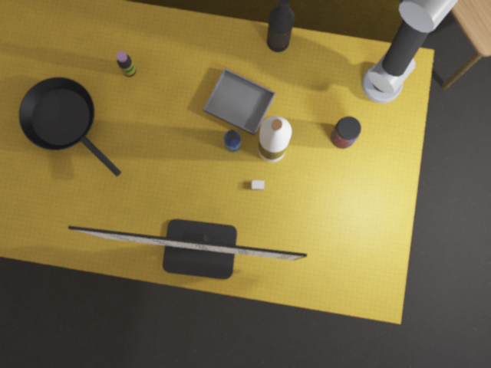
depth of the jar at [345, 132]
(in m) Tell me briefly.
About 1.77 m.
Find the depth of the bottle at [280, 27]. (in m) Tell me briefly.
Depth: 1.75 m.
how far away is the monitor at [193, 257] from the camera in this shot
(in m) Tell me briefly.
Roughly 1.82 m from the viewpoint.
Please tell me the depth of the spot at pixel [261, 188] as seen from the camera. (in m) Tell me briefly.
Roughly 1.85 m from the viewpoint.
